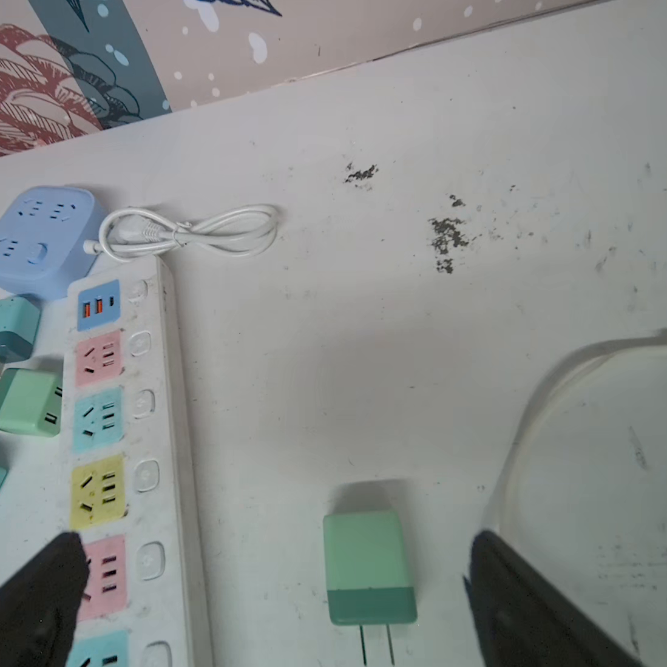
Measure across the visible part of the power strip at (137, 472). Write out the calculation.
True span ≈ 7.6 cm
Endpoints: (70, 472), (192, 472)
Span in pixels = 192 - 70 = 122 px
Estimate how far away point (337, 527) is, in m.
0.213
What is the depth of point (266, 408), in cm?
27.5
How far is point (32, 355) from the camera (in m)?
0.338
